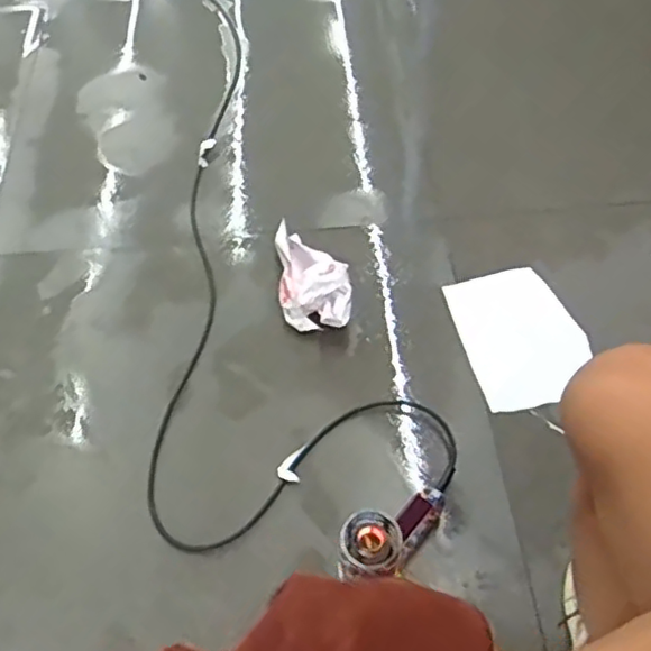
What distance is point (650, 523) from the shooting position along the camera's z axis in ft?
1.42

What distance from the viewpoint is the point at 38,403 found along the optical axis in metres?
0.97

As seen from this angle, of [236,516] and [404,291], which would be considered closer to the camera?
[236,516]

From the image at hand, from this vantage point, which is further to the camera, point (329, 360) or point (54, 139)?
point (54, 139)

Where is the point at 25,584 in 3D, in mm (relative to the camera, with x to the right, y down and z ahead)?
(-372, 320, 847)

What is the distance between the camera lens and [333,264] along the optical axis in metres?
1.03

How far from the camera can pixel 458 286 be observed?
1089mm

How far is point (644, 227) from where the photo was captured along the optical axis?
1.15 metres

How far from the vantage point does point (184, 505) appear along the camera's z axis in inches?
35.59

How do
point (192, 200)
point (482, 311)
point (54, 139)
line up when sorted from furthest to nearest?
point (54, 139) → point (192, 200) → point (482, 311)

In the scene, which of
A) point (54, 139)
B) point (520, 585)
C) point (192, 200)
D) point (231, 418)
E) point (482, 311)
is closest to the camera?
point (520, 585)

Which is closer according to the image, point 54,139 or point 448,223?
point 448,223

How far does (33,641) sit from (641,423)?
2.428 ft

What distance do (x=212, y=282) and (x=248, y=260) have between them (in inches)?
2.80

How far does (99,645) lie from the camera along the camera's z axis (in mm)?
806

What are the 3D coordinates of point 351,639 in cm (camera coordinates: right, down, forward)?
(1.1, 12.8, 27.9)

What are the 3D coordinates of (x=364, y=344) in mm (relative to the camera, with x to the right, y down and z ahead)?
(59, 28, 1043)

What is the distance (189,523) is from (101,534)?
0.11 meters

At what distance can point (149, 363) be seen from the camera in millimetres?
1001

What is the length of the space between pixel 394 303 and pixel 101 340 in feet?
1.48

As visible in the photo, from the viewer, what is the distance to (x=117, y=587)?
84.5 cm

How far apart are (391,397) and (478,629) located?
0.67 m

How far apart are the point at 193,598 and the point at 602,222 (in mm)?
865
